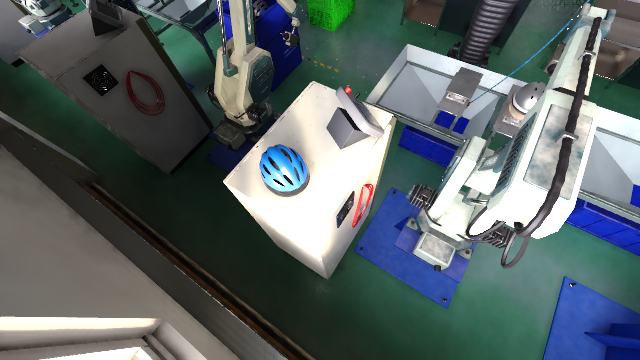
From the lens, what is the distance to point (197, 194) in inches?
110.55

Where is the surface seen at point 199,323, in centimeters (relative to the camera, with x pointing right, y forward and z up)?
(-62.7, 140.2, -74.7)

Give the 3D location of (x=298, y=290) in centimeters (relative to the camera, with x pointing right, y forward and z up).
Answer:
(-18.4, 230.7, -94.6)

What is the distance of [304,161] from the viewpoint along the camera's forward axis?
1236 millimetres

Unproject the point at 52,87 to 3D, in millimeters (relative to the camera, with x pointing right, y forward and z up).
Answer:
(-3724, 3751, 1288)

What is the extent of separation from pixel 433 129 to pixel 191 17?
10.652ft

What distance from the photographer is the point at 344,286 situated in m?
2.297

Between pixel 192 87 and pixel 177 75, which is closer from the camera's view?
pixel 177 75

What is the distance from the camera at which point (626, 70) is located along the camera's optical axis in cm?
284.9

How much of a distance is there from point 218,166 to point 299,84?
1.460 m

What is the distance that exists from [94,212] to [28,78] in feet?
12.592

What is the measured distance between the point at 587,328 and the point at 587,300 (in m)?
0.209

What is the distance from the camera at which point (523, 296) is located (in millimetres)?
2169

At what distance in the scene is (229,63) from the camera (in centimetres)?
200.4

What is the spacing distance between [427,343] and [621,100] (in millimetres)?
3427

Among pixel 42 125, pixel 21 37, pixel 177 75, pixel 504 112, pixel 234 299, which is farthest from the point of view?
pixel 21 37

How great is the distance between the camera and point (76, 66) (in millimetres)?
1791

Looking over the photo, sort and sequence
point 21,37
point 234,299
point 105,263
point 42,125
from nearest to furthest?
point 105,263, point 234,299, point 42,125, point 21,37

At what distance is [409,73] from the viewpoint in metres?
2.608

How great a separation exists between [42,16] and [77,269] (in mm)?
4293

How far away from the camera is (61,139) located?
3.293m

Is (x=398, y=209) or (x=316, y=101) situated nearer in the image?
(x=316, y=101)

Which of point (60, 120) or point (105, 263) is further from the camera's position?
point (60, 120)
